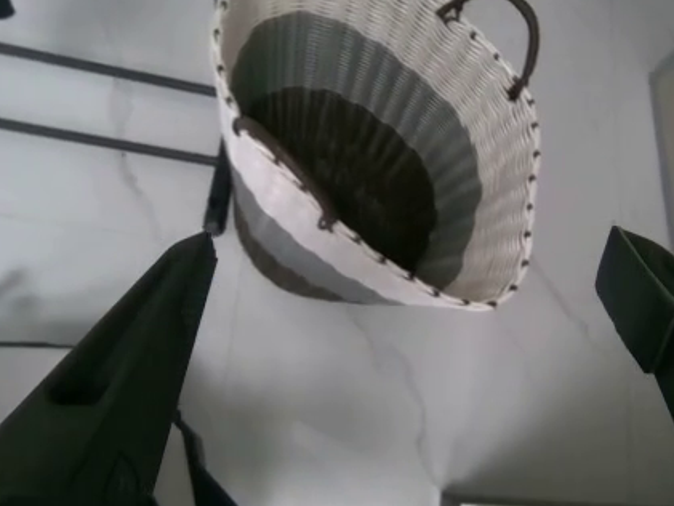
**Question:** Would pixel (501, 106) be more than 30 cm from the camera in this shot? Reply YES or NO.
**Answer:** YES

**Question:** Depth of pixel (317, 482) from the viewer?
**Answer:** 90.2 cm

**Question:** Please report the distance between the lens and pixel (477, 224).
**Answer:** 71.3 cm

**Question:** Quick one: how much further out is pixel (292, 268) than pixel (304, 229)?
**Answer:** 20.5 cm

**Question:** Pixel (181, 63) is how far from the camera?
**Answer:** 103.5 cm

